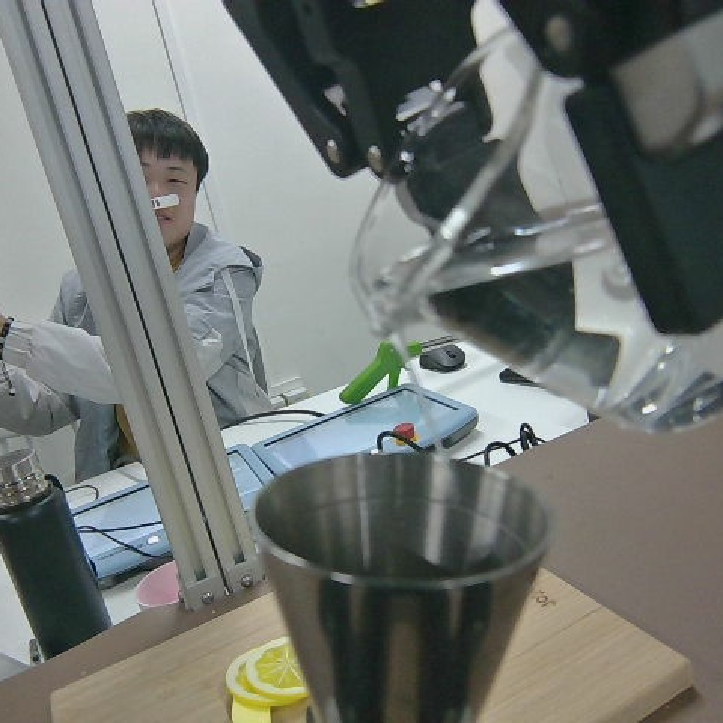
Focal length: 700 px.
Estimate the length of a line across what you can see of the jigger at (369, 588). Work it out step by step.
True size: about 5.3 cm
Edges: (274, 588), (529, 588)
Size in pixels = 529 - 274 = 255 px
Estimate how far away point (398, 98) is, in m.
0.158
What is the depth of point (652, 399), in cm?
11.9
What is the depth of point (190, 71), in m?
2.359
